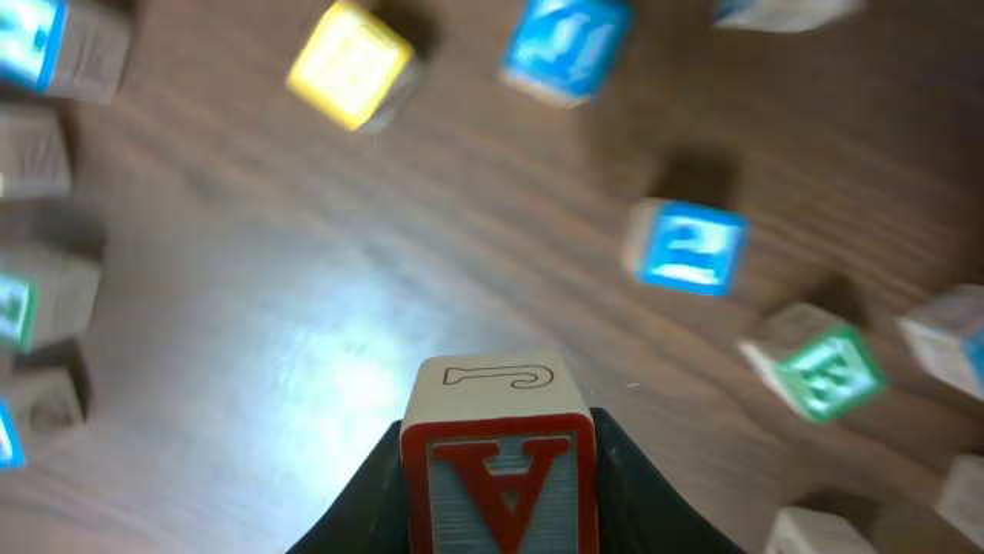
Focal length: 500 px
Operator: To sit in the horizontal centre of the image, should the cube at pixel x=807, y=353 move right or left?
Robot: Left.
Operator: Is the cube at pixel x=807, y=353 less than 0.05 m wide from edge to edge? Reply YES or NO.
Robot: YES.
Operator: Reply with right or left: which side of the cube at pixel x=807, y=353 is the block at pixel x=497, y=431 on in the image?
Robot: Left.
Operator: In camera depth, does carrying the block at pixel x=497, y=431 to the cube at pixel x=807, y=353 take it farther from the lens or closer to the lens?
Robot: Farther.
